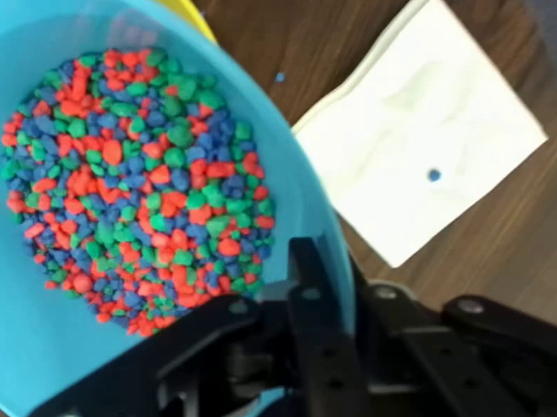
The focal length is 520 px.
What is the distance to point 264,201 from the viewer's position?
0.19m

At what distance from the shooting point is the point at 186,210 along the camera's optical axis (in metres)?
0.20

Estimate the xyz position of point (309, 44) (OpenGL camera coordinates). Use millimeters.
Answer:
(17, 94, -301)

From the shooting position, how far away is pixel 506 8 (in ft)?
1.03

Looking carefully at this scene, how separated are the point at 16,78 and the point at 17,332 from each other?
0.344 feet

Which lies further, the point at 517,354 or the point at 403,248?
the point at 403,248

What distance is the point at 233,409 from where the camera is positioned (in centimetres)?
11.8

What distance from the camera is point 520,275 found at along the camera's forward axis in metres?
0.38

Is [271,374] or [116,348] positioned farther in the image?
[116,348]

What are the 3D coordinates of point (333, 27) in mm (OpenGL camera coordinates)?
(30, 103, -300)

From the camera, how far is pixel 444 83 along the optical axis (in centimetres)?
32.0

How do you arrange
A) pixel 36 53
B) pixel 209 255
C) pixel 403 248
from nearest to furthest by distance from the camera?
pixel 36 53, pixel 209 255, pixel 403 248

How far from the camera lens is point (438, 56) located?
1.029 ft

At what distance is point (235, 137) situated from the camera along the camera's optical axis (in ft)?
0.63

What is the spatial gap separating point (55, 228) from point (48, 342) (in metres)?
0.05

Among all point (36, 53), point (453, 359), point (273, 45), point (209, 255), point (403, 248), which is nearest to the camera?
point (453, 359)

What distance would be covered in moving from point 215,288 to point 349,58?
0.17 m

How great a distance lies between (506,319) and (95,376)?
8.9cm

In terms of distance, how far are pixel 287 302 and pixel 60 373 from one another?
0.13 meters

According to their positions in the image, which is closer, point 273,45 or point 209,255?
point 209,255

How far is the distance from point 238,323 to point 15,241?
0.489ft

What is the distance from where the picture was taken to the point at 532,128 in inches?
13.49

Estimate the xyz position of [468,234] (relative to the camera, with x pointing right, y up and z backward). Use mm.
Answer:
(127, -18, -363)
